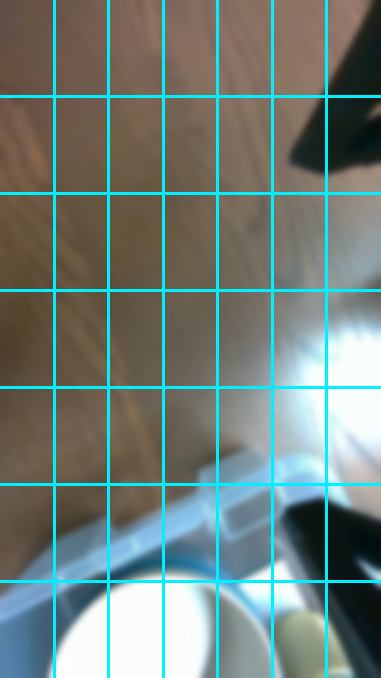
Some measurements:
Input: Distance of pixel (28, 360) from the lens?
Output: Pixel (28, 360) is at a depth of 0.351 m.
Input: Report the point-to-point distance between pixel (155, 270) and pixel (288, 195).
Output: A string stretched from pixel (155, 270) to pixel (288, 195) would measure 0.170 m.
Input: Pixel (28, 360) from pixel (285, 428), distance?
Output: A string stretched from pixel (28, 360) to pixel (285, 428) would measure 0.275 m.
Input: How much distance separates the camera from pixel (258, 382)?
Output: Looking through the camera, pixel (258, 382) is about 0.361 m away.
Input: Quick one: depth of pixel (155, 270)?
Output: The range from the camera to pixel (155, 270) is 0.364 m.
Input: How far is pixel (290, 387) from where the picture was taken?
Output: The estimated depth of pixel (290, 387) from the camera is 0.363 m.
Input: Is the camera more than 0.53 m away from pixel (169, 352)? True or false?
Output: false
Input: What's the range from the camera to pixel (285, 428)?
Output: Pixel (285, 428) appears at a camera distance of 0.359 m.
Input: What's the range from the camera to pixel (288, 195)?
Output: From the lens, pixel (288, 195) is about 0.378 m away.
